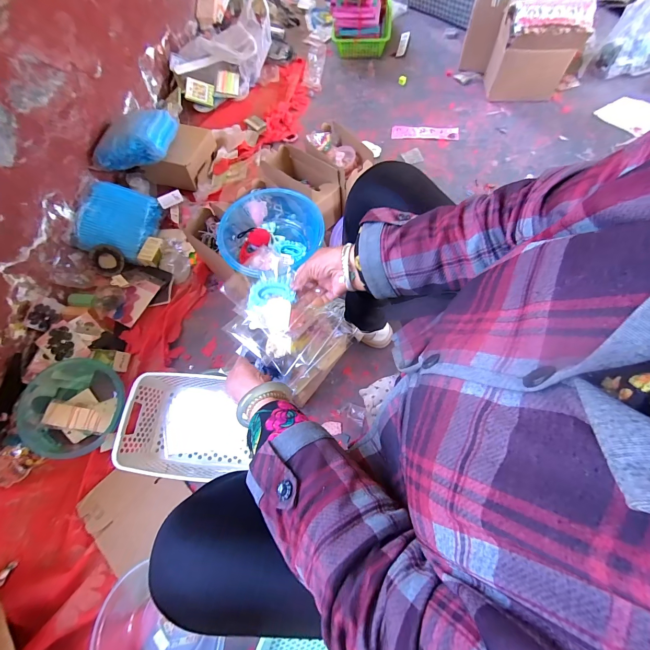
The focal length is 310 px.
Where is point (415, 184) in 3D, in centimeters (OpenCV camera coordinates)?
(13.4, -20.9, 46.5)

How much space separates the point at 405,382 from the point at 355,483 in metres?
0.12

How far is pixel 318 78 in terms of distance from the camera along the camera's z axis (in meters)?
1.32

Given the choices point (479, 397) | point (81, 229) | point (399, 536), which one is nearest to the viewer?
point (479, 397)

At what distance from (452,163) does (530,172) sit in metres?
0.25

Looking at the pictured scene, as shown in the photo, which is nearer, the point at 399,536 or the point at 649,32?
the point at 399,536

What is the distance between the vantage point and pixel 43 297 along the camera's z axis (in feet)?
2.74

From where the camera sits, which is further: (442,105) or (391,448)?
(442,105)

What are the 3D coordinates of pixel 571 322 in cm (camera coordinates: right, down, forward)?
(14.1, -0.1, 17.8)

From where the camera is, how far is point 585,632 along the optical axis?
0.12 m

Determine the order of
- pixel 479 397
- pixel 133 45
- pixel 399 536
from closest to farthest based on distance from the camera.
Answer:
pixel 479 397 → pixel 399 536 → pixel 133 45

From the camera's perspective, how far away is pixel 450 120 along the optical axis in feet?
3.79

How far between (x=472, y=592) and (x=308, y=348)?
44.1 cm

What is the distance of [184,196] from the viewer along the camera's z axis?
3.445 ft

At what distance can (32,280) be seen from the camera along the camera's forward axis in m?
0.82

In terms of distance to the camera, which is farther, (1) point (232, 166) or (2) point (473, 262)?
(1) point (232, 166)

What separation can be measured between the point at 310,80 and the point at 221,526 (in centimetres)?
159.0

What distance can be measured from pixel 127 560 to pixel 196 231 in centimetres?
74.9

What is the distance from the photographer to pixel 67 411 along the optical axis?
0.76m

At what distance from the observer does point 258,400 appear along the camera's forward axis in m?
0.38

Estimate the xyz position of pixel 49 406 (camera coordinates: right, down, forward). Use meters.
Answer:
(-0.668, 0.197, 0.757)

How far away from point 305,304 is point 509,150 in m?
1.05

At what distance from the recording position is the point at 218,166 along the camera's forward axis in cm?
110.3
